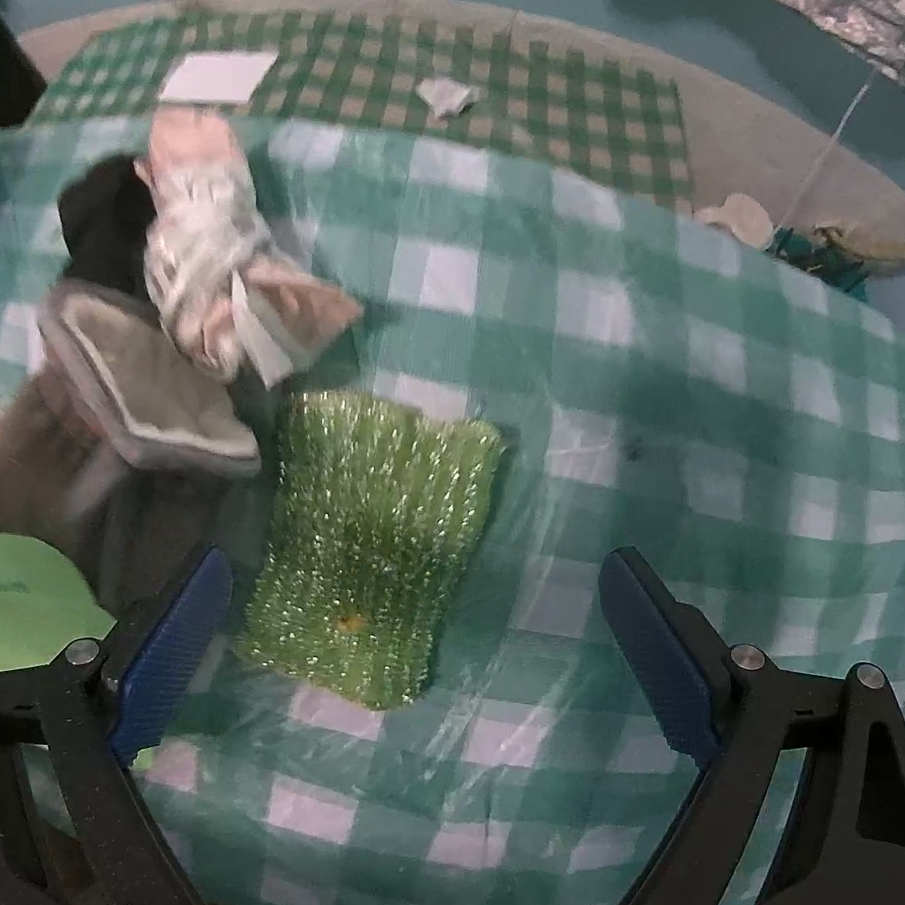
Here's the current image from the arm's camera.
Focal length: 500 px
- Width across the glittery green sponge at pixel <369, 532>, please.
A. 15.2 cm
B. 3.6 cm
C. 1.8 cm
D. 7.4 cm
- D
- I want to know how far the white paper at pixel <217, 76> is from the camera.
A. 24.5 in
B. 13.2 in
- A
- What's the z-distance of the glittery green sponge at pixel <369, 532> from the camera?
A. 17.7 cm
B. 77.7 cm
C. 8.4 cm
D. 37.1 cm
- A
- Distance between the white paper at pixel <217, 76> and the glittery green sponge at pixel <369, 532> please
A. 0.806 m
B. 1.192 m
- A
